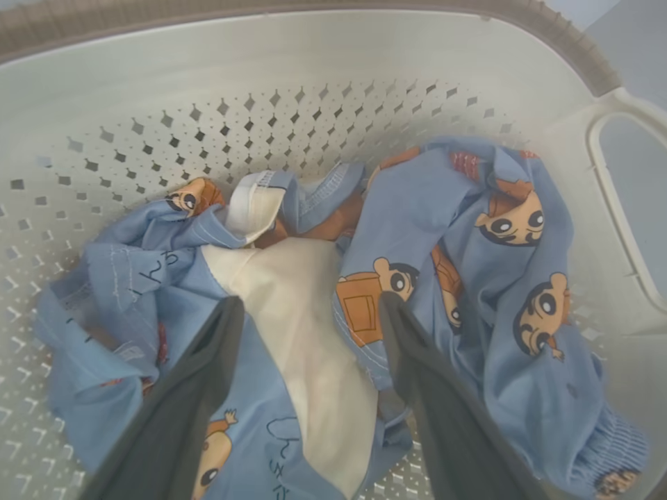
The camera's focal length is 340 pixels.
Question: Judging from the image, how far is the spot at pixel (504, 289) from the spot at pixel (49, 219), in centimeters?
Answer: 20.5 cm

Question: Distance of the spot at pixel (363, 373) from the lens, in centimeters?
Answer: 19.4 cm

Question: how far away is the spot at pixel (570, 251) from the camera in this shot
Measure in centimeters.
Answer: 18.4 cm

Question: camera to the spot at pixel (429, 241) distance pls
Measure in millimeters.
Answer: 184 mm

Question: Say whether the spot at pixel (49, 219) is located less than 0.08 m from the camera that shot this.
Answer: no

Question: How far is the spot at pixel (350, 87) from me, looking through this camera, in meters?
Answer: 0.159 m

